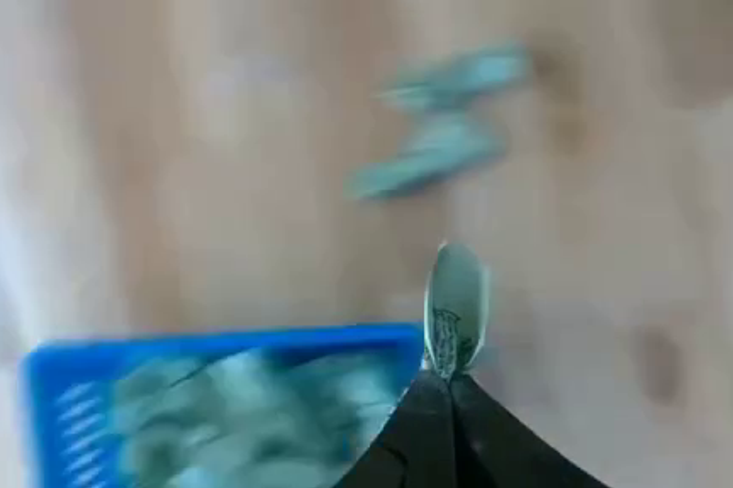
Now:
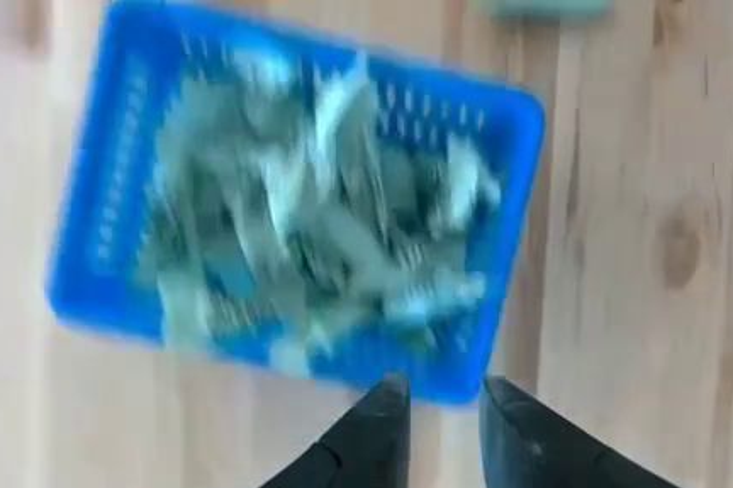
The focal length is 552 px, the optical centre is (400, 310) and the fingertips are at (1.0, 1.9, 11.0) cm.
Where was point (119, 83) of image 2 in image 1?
[56, 399]
